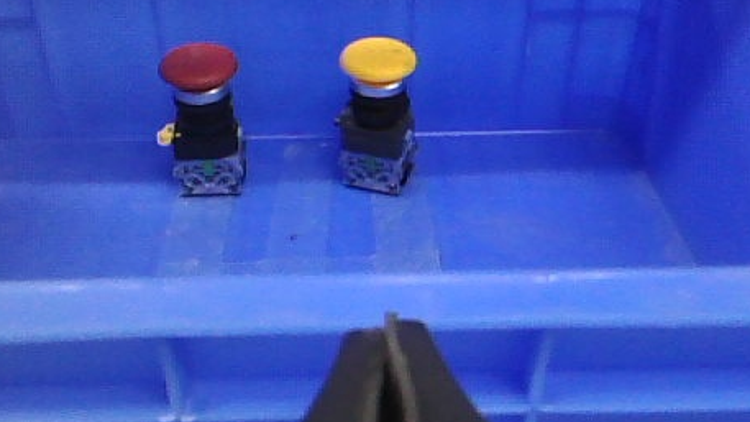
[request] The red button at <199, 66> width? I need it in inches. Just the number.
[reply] 1.5
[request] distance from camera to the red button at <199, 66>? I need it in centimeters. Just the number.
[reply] 38.7
